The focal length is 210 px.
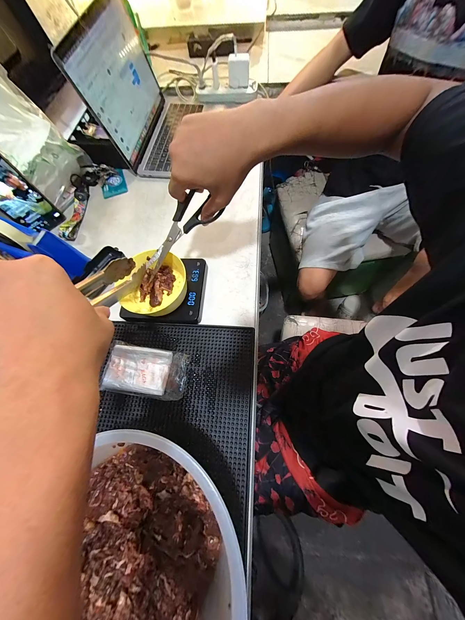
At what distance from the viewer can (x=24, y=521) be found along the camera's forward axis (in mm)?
73

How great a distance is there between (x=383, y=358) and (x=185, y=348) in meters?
0.287

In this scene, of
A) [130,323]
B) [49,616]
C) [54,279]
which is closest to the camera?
[49,616]

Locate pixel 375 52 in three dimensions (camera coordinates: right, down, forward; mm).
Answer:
(375, -676, 541)

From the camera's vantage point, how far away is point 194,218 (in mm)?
305

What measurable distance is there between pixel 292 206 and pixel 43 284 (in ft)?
2.879

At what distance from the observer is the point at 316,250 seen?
664 millimetres

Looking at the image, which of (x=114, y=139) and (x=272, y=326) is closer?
(x=114, y=139)

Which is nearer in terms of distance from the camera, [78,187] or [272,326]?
[78,187]

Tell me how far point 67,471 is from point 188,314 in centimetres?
28.1

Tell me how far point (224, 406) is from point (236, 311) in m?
0.158

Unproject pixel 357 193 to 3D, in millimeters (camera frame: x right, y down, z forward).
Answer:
(406, -381, 672)

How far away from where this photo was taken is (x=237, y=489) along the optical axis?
0.277 m

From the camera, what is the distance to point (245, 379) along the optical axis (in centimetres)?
33.2

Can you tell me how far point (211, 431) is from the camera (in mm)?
306

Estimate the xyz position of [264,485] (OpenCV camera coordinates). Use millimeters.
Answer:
(66, 364, 427)

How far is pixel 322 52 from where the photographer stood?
518 mm

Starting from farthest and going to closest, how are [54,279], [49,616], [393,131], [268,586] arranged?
[268,586] → [393,131] → [54,279] → [49,616]

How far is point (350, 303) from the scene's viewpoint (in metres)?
1.093

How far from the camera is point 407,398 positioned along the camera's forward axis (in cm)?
22.6

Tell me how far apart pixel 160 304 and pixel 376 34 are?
0.871 metres

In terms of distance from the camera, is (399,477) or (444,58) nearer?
(399,477)

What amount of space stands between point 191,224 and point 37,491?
11.98 inches
